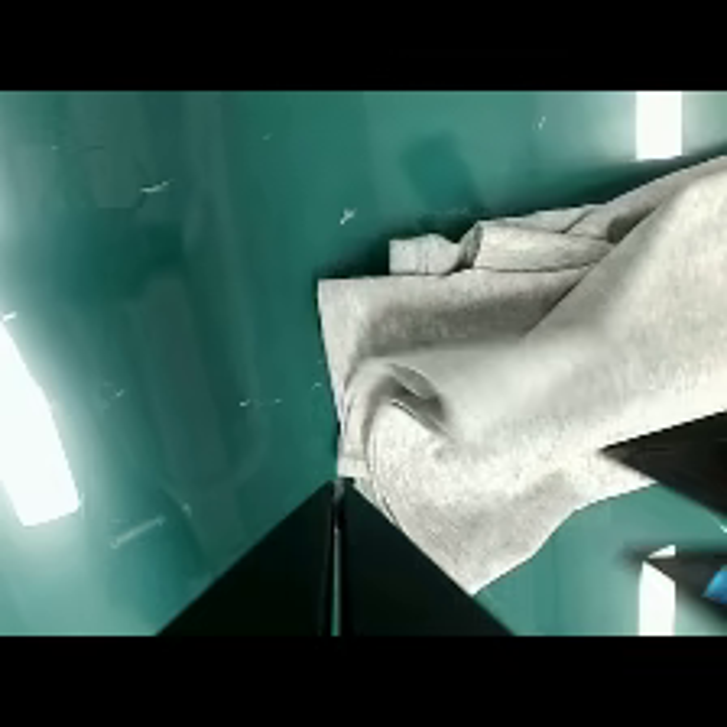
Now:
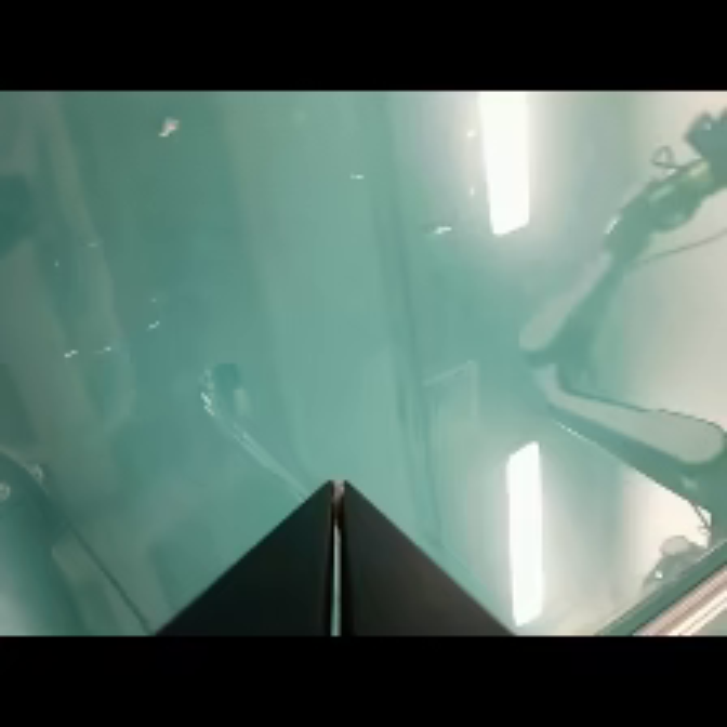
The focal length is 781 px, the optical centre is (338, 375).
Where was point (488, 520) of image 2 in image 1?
[615, 613]
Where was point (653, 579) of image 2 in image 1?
out of view
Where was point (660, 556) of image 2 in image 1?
out of view
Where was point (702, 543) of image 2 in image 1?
out of view
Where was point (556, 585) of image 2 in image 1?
out of view
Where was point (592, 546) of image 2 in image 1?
out of view
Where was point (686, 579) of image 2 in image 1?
out of view
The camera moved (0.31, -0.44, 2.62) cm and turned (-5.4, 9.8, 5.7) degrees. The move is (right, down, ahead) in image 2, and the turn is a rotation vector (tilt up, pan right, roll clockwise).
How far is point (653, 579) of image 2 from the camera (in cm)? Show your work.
In image 1: out of view, so can't triangulate
Depth ~ 57.8 cm
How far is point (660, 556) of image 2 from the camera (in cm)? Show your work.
In image 1: out of view, so can't triangulate
Depth ~ 57.4 cm
